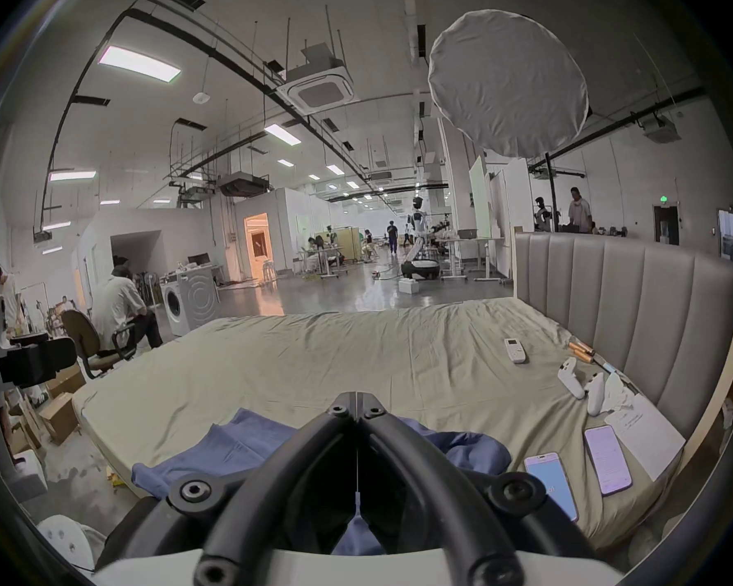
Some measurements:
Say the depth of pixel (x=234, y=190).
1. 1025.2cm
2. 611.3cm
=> 2. 611.3cm
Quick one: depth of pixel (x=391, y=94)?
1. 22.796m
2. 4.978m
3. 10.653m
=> 2. 4.978m
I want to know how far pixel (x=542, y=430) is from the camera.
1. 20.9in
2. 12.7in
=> 2. 12.7in
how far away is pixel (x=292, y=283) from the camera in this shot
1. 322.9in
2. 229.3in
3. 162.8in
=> 2. 229.3in
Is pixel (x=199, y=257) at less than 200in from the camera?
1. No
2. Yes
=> 1. No
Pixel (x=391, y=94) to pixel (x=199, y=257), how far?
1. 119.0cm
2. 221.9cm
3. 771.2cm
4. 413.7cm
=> 3. 771.2cm
